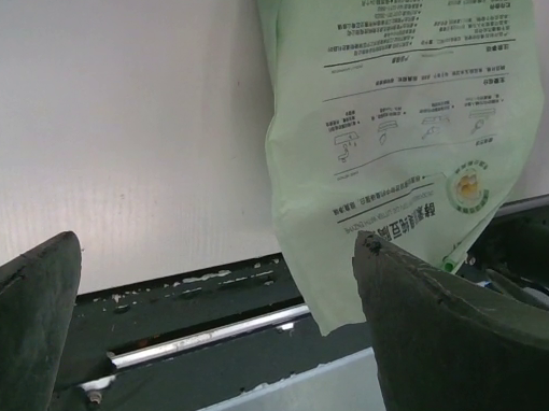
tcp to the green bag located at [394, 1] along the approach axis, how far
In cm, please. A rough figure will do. 20 cm.
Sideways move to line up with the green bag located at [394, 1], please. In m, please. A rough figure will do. 0.12 m right.
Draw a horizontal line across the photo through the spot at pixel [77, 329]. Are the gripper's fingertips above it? Yes.
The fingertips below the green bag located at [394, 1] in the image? Yes.
